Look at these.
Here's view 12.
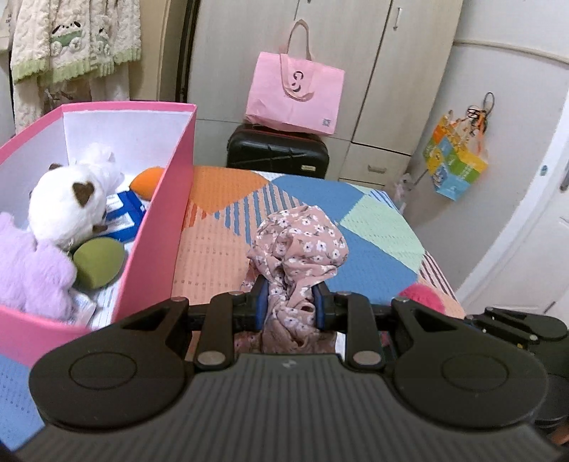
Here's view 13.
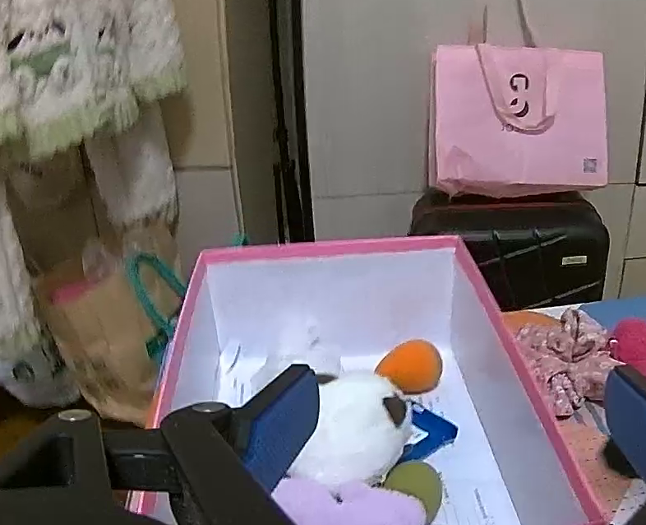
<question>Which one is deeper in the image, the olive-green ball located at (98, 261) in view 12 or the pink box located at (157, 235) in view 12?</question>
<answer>the olive-green ball</answer>
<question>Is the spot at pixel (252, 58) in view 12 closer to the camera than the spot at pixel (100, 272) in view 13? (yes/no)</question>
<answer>yes</answer>
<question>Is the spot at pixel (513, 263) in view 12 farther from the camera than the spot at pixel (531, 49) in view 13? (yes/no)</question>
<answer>no</answer>
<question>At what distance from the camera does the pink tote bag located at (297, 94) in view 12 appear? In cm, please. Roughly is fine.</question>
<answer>around 83 centimeters</answer>
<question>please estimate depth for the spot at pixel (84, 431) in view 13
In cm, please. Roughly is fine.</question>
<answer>around 9 centimeters</answer>
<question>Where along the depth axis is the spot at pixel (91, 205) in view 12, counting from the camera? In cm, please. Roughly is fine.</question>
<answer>around 17 centimeters</answer>
